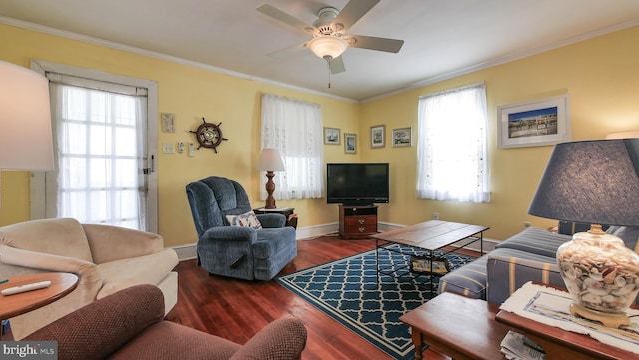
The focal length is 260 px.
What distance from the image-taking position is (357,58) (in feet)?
10.8

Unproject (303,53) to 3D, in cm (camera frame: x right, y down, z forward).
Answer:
(-19, -153, 313)

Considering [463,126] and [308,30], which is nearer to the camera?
[308,30]

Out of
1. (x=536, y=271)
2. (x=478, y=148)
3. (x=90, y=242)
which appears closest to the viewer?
(x=536, y=271)

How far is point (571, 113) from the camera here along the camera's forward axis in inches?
116

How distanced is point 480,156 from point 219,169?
11.9ft

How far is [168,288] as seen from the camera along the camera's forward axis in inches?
77.7

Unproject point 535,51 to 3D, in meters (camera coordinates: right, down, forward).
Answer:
(2.61, -1.55, 3.14)

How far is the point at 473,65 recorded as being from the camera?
11.9 feet

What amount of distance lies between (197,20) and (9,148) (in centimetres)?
214

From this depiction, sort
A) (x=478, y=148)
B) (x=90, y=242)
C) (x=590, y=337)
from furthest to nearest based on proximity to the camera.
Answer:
(x=478, y=148)
(x=90, y=242)
(x=590, y=337)

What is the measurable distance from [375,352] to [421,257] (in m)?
1.39

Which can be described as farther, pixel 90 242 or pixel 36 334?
pixel 90 242

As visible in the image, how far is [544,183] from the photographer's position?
0.94 m

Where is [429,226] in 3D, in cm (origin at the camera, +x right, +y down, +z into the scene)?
(129, 54, 304)

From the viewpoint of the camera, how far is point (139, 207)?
10.1 feet

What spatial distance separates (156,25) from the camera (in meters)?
2.55

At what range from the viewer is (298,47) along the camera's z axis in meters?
2.38

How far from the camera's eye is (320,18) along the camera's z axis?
7.71 feet

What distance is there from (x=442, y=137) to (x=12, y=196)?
5.11 metres

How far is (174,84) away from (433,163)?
12.6 feet

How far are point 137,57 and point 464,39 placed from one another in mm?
3759

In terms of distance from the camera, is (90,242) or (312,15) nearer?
(90,242)
